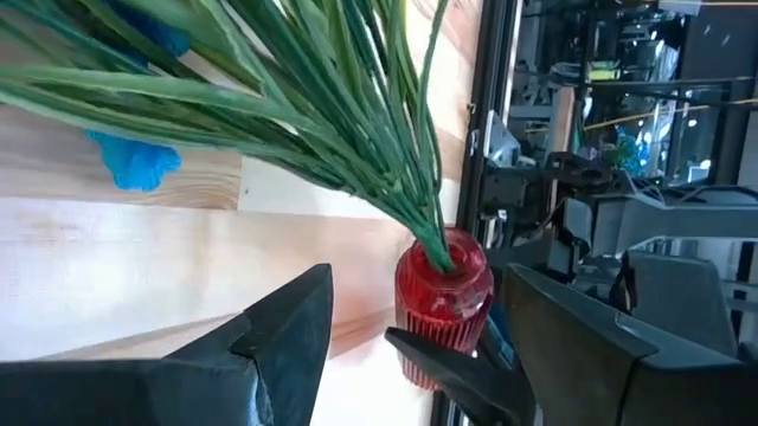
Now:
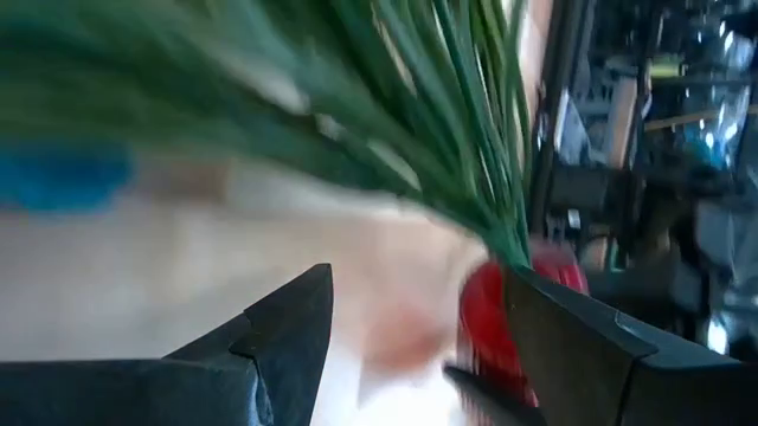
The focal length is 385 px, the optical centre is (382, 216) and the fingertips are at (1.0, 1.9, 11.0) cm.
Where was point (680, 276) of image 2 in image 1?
[554, 251]
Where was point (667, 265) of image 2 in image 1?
[548, 246]
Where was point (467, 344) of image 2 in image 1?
[403, 312]
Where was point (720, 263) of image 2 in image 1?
[581, 241]
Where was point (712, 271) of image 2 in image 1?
[576, 247]
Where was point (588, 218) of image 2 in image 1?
[512, 213]
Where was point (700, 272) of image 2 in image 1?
[569, 248]
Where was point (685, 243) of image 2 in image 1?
[560, 227]
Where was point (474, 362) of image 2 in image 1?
[409, 326]
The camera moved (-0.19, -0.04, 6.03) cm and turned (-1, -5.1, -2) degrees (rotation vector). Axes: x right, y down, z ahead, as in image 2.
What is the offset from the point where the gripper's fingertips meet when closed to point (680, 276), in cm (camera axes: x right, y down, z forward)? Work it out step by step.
In image 1: (554, 251)
Lens distortion: small
With the camera's turn undone = (554, 251) rotated by (1, 5.1, 2) degrees = (595, 253)
Parallax in x = 595 - 680 = -85 px
Pixels from centre = 595 - 382 = 213 px
Depth = (focal length * move right - pixels from centre * move ahead) / parallax = (385 * (-0.19) - 213 * 6.03) / (-85) = (-73.15 - 1284.39) / (-85) = -1357.54 / (-85) = 16.0 cm
Right of the camera ≈ 12.6 cm
Down from the camera ≈ 2.5 cm
Offset = (right, down, depth) - fingertips = (12.6, 2.5, 16.0) - (1.0, 1.9, 11.0) = (11.6, 0.6, 5.0) cm
Would the fingertips close on that exact spot? no
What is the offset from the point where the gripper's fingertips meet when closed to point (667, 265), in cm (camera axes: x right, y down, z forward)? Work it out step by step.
In image 1: (548, 246)
Lens distortion: small
With the camera's turn undone = (548, 246) rotated by (1, 5.1, 2) degrees = (589, 247)
Parallax in x = 589 - 667 = -78 px
Pixels from centre = 589 - 382 = 207 px
Depth = (focal length * move right - pixels from centre * move ahead) / parallax = (385 * (-0.19) - 207 * 6.03) / (-78) = (-73.15 - 1248.21) / (-78) = -1321.36 / (-78) = 16.9 cm
Right of the camera ≈ 12.7 cm
Down from the camera ≈ 2.2 cm
Offset = (right, down, depth) - fingertips = (12.7, 2.2, 16.9) - (1.0, 1.9, 11.0) = (11.7, 0.3, 5.9) cm
Would the fingertips close on that exact spot? no
